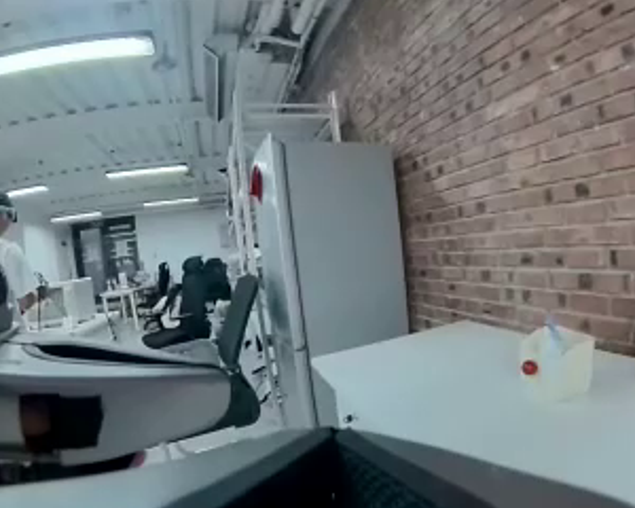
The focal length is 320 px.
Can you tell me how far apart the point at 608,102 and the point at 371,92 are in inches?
46.06

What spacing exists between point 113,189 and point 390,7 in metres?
4.391

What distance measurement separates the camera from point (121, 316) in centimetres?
448.0

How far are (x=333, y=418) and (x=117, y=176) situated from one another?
14.706 ft

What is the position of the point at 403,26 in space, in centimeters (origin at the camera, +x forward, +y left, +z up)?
(120.4, -35.5, 98.8)

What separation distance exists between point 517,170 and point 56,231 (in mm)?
5423

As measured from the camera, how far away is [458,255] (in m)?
1.102

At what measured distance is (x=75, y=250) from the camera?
4.029 metres

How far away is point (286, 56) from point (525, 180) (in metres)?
1.988

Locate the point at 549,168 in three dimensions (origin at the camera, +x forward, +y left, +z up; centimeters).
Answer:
(72.0, -60.9, 23.6)

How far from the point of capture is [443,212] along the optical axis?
1.153 metres

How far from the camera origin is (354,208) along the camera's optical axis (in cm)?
126.4

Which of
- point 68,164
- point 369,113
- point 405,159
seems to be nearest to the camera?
point 405,159

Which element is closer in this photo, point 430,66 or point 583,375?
point 583,375

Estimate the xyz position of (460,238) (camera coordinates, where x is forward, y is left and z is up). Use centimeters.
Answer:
(108.3, -51.0, 6.1)

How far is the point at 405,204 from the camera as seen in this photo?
1389 mm

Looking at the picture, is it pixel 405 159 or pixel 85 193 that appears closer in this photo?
pixel 405 159

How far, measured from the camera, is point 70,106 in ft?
9.070

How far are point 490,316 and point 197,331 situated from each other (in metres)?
2.407

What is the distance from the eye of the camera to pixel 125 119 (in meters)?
3.184

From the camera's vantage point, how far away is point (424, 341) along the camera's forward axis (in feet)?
2.976

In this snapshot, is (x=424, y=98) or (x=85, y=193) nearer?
(x=424, y=98)

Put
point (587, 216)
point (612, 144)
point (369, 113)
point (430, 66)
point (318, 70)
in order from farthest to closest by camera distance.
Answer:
point (318, 70)
point (369, 113)
point (430, 66)
point (587, 216)
point (612, 144)
